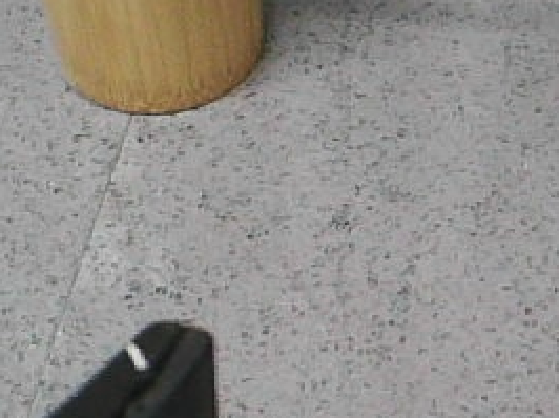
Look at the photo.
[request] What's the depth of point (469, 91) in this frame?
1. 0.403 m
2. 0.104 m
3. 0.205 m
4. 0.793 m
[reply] 1. 0.403 m
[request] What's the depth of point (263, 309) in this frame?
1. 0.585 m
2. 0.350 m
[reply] 2. 0.350 m
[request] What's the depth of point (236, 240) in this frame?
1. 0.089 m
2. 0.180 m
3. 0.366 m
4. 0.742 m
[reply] 3. 0.366 m
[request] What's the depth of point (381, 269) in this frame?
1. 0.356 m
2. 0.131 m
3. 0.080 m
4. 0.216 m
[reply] 1. 0.356 m
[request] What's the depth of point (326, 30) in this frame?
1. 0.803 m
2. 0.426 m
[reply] 2. 0.426 m
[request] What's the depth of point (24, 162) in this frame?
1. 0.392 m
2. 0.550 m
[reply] 1. 0.392 m
